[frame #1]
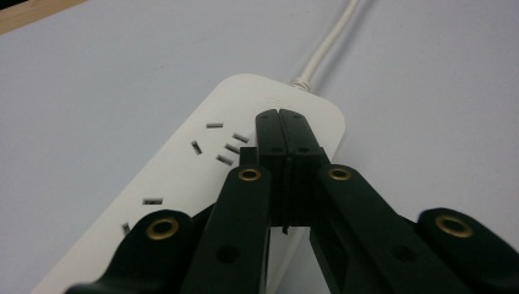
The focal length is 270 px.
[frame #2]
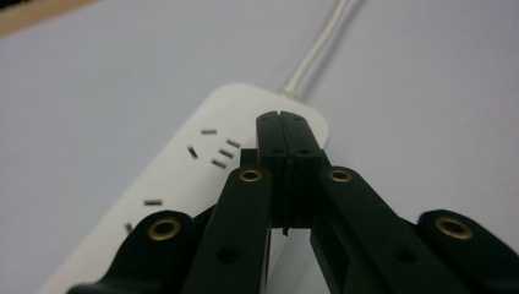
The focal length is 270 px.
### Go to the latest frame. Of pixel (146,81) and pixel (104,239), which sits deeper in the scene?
pixel (146,81)

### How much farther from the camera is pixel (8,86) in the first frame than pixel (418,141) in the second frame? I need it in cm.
2.9 cm

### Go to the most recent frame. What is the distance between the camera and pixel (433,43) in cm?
~22.5 cm

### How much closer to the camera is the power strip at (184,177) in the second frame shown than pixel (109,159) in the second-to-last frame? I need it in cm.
3.8 cm

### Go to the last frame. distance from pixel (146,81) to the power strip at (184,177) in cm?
~11.6 cm

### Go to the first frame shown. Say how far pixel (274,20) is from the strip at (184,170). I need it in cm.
~17.4 cm

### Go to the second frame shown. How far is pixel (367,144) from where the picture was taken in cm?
~16.5 cm

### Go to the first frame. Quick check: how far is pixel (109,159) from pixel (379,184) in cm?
~15.1 cm

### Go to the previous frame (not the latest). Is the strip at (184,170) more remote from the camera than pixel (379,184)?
no

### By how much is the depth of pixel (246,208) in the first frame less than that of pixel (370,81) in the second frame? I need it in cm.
13.4 cm

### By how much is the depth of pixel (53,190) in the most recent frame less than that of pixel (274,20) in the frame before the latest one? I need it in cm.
8.0 cm

